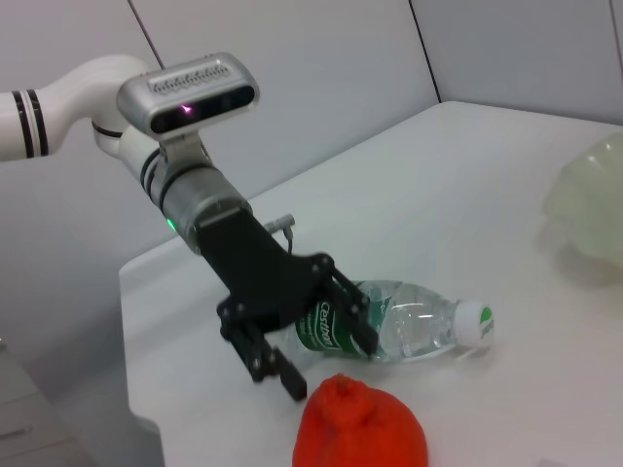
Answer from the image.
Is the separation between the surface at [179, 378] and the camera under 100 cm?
Yes
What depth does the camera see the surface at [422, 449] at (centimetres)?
About 35.1 cm
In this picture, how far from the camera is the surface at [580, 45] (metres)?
About 0.675 m
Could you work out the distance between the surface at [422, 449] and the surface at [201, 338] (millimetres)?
About 321 mm
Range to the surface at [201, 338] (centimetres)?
About 61.5 cm
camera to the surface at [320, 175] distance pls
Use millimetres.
About 921 mm
